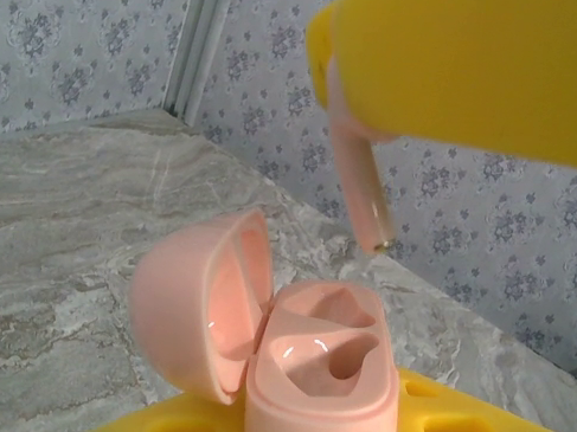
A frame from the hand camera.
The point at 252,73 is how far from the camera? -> ~0.71 meters
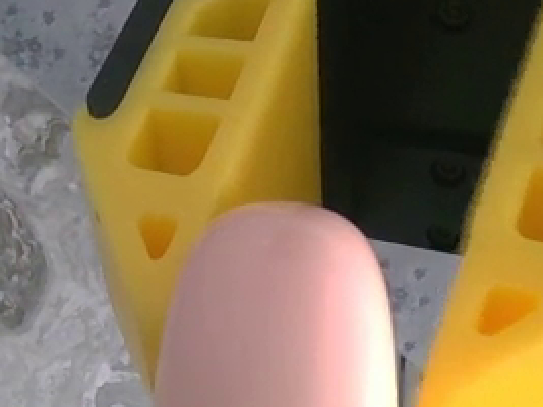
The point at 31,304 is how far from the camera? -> ~0.49 meters
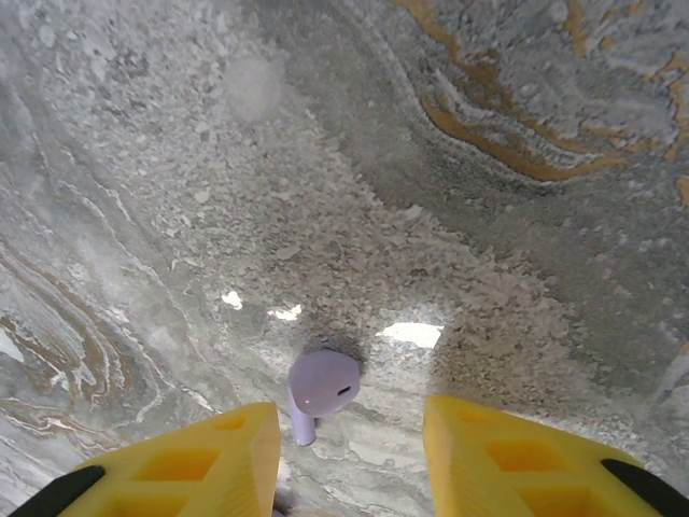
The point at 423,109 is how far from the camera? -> ~0.07 meters
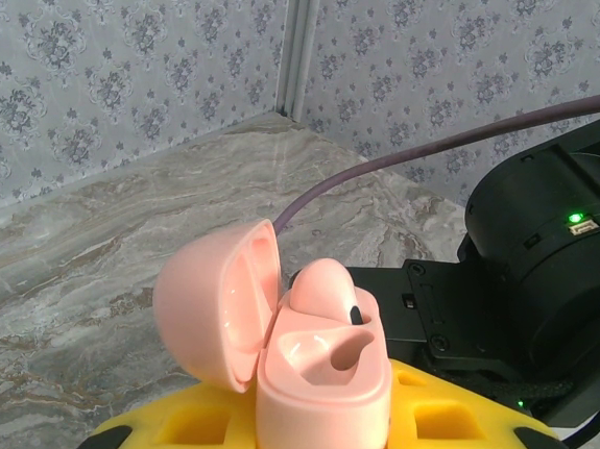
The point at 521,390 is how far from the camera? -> ~0.13 meters
